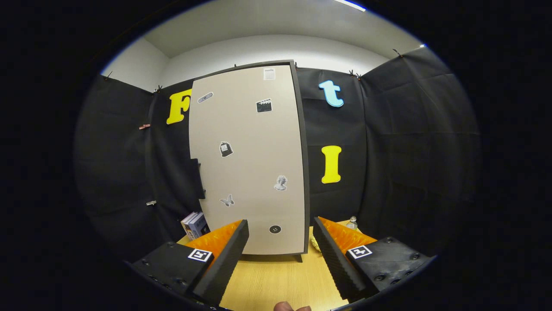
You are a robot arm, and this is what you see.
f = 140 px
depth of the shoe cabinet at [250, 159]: 37.7 centimetres
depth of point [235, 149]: 37.4 centimetres
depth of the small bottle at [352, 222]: 52.3 centimetres
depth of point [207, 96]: 35.8 centimetres
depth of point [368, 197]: 97.9 centimetres
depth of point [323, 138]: 95.1 centimetres
